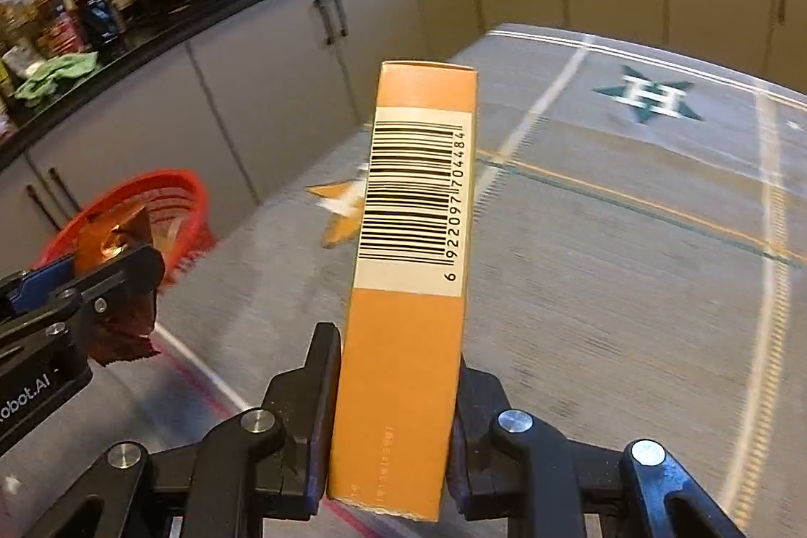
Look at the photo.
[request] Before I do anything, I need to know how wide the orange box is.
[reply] The orange box is roughly 2.2 centimetres across.
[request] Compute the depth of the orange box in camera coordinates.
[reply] The distance from the camera to the orange box is 8.6 centimetres.
